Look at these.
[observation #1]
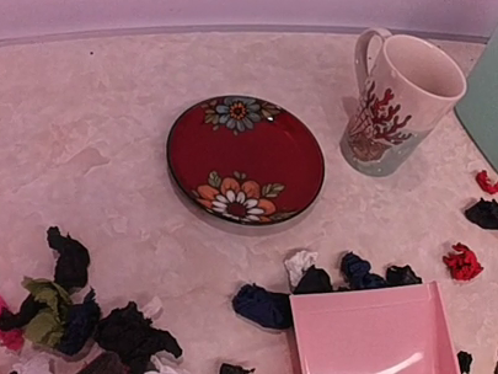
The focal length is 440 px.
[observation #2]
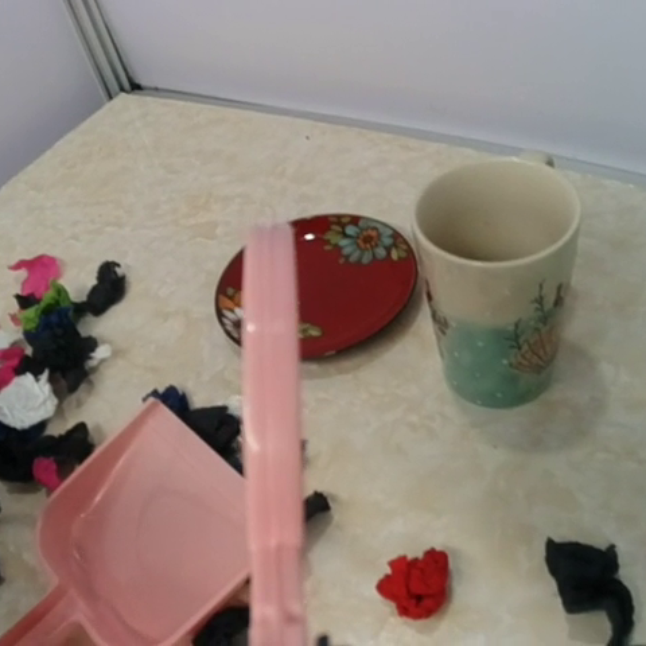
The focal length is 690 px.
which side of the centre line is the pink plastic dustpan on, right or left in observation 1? right
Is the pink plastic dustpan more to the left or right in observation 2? left
